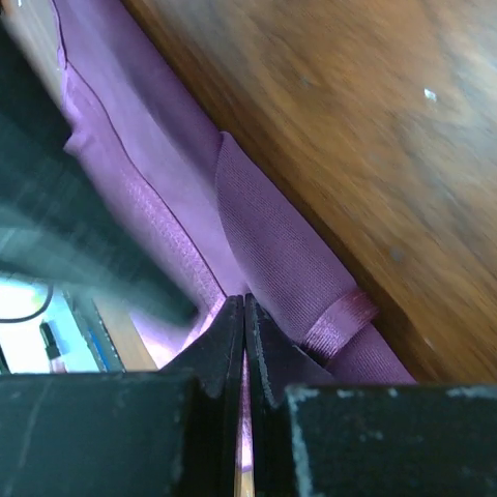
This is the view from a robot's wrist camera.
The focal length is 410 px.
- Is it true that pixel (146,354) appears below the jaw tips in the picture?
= yes
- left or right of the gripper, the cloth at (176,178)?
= left
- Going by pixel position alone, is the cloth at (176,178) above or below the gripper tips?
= above
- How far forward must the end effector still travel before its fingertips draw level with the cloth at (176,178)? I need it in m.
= 0.04
